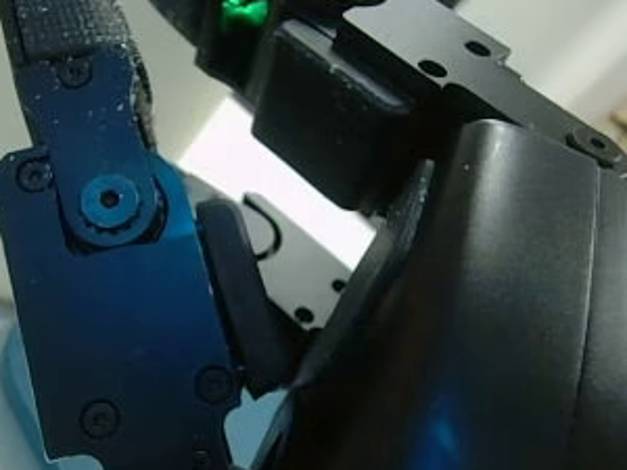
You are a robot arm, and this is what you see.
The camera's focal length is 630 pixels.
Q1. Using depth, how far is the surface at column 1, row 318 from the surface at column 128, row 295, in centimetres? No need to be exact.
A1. 22

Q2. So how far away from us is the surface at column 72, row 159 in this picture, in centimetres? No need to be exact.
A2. 7

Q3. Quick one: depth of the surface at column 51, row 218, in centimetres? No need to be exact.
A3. 7

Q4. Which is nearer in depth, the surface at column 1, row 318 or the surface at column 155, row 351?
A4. surface at column 155, row 351

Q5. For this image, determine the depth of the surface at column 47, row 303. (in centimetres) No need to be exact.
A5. 7

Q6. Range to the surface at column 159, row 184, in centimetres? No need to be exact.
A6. 7

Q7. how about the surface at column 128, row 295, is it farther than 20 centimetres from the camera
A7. no

